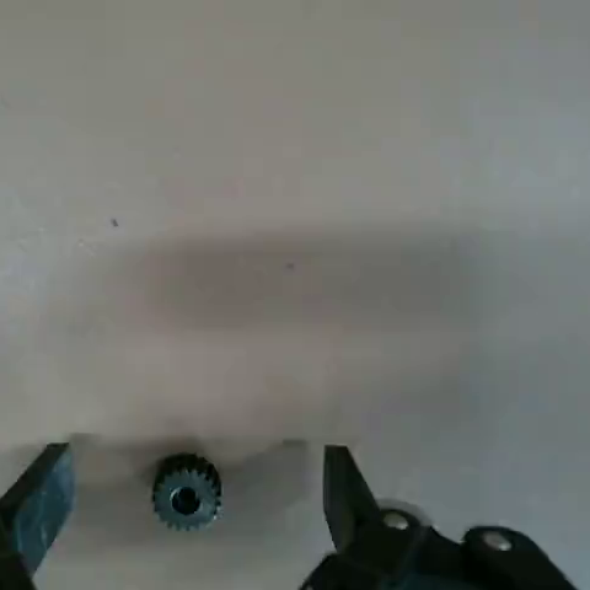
What's the range from the camera to the loose gear located at (186, 492)? Use a full sentence.
=> The z-distance from the camera to the loose gear located at (186, 492) is 152 mm.
how far left right up down to get on the loose gear located at (186, 492)
Use a full sentence.
=> To aim the arm at the loose gear located at (186, 492), jog it 4 mm to the left and 10 mm down.
